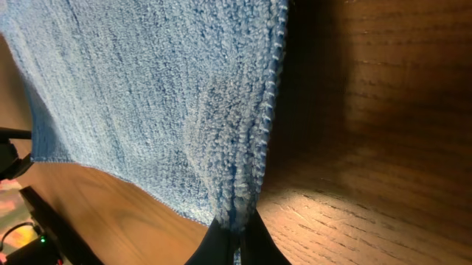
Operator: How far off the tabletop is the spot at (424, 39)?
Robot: 0 mm
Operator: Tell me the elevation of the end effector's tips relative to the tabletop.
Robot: 22 mm
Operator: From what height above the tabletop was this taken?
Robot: 78 mm
